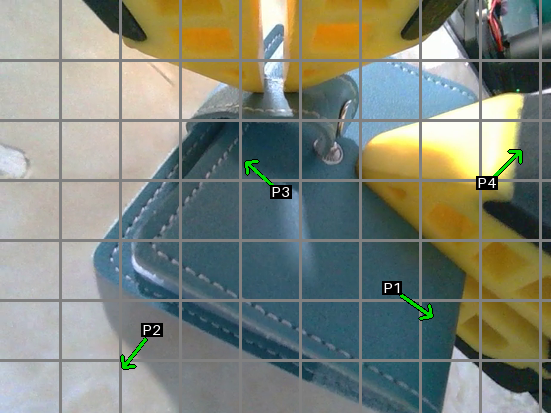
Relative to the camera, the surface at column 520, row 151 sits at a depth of 7.0 cm.
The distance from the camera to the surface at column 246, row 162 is 8.4 cm.
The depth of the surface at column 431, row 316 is 7.4 cm.
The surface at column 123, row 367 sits 7.7 cm from the camera.
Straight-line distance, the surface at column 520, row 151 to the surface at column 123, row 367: 9.9 cm.
